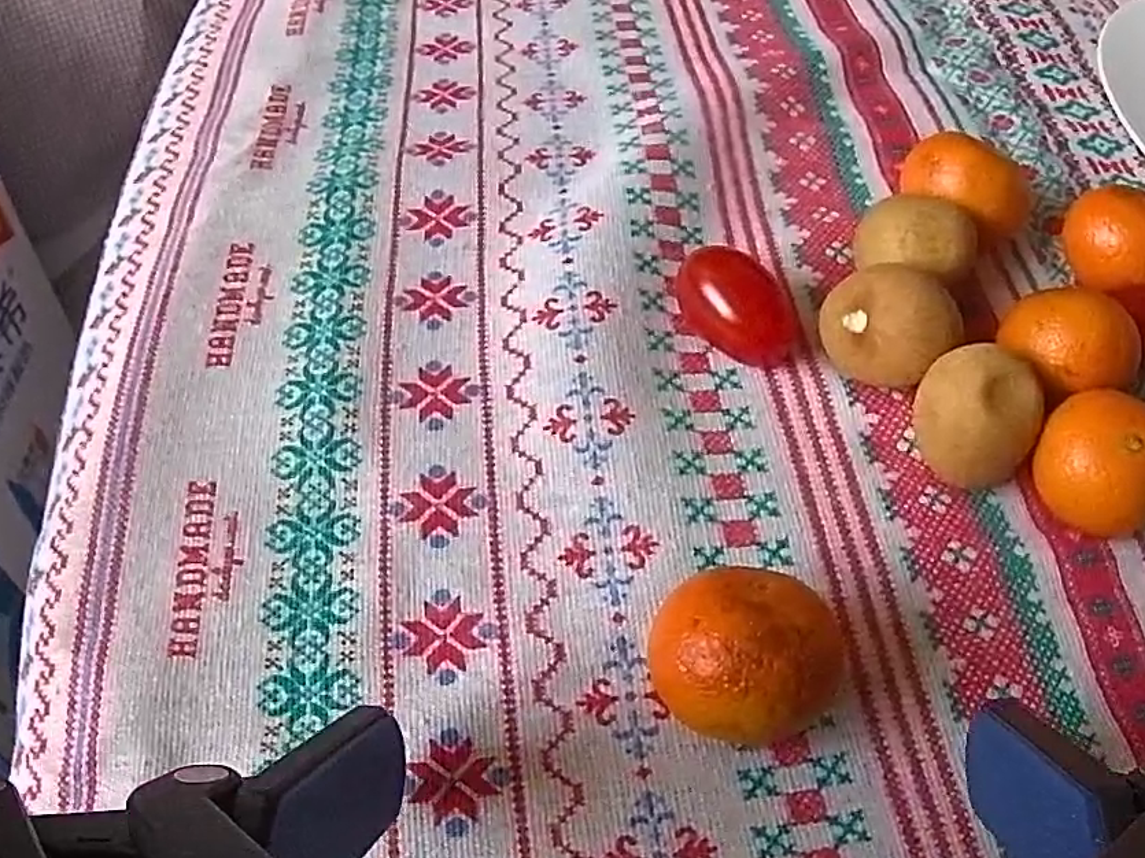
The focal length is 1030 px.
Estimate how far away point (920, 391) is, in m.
0.20
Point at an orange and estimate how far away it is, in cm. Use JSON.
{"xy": [746, 651], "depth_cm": 15.2}
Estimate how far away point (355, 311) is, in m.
0.22
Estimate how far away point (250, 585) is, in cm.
18.2
